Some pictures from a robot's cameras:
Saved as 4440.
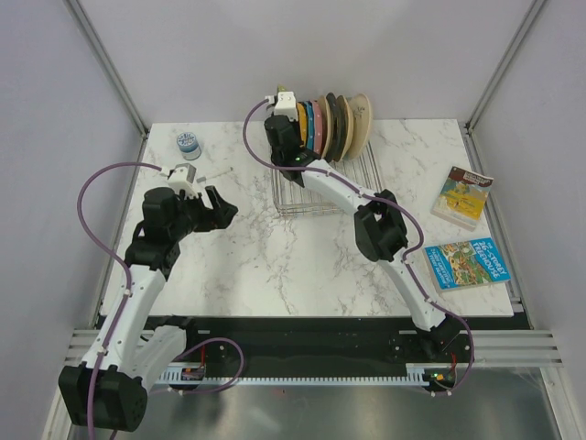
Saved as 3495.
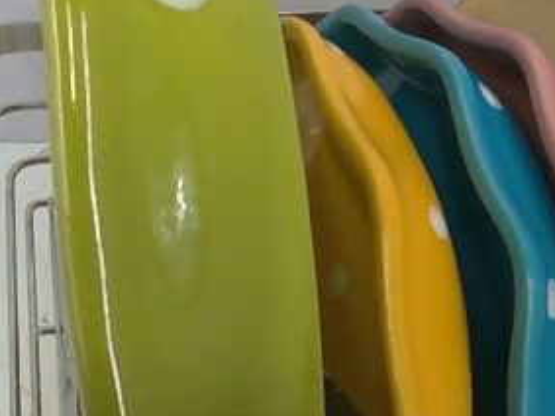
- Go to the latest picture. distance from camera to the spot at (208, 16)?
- 3.1 inches
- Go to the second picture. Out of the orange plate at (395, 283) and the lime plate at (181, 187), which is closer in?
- The lime plate
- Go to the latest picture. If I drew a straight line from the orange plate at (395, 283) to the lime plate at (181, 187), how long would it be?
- 2.7 inches
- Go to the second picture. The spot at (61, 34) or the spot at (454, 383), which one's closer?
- The spot at (61, 34)
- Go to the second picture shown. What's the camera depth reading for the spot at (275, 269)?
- 3.1 inches
